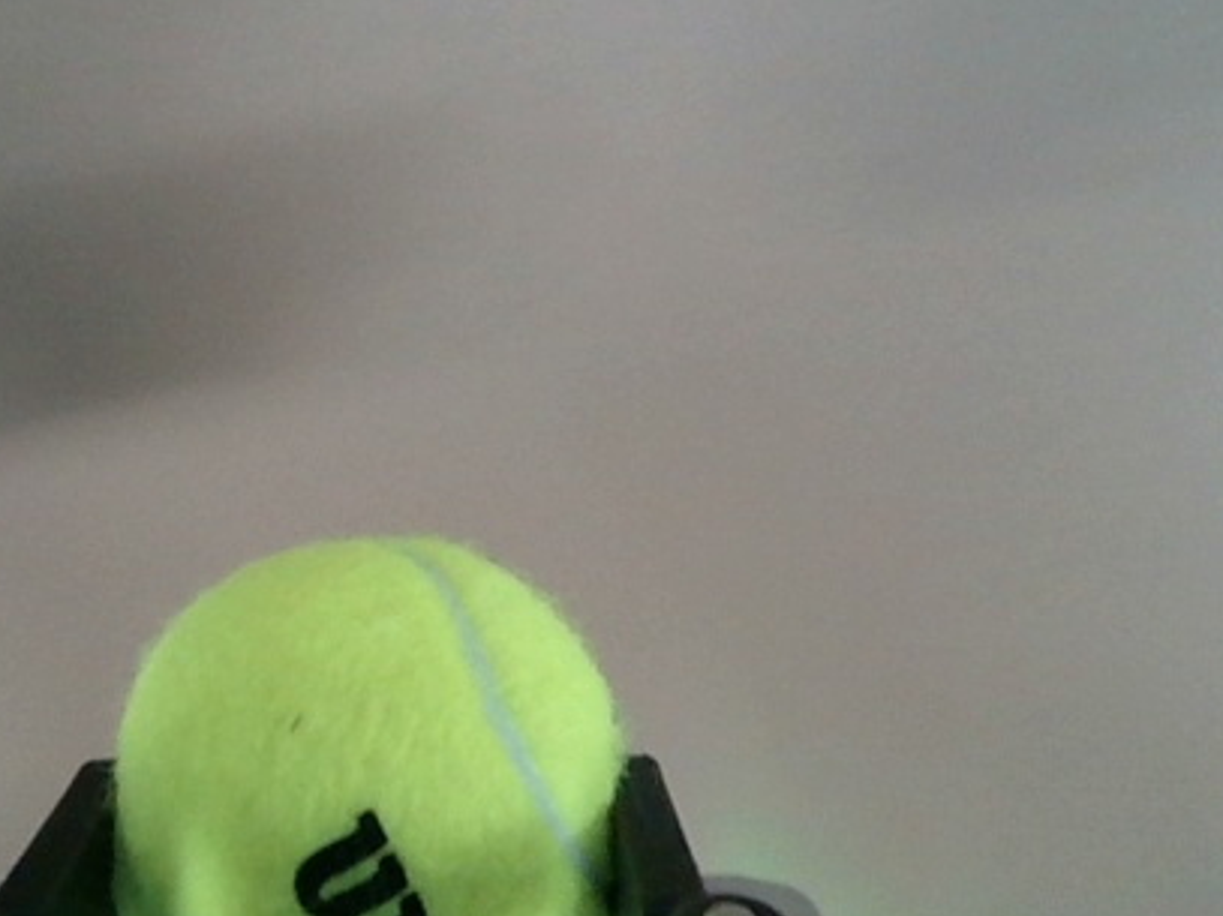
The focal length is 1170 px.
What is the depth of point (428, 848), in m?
0.115
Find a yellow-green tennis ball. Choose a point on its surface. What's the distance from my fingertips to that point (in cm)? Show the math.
Where the fingertips would meet: at (369, 803), depth ~ 16.4 cm
Yellow-green tennis ball: at (374, 749), depth ~ 11.7 cm
Ahead = object depth - fingertip depth = 11.7 - 16.4 = -4.7 cm
Right of the fingertips ~ 0.4 cm
Down from the fingertips ~ -2.3 cm
Distance = sqrt(ahead**2 + right**2 + down**2) = sqrt((-4.7)**2 + 0.4**2 + (-2.3)**2) = 5.2 cm
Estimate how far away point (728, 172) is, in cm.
34.1
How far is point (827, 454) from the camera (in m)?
0.407
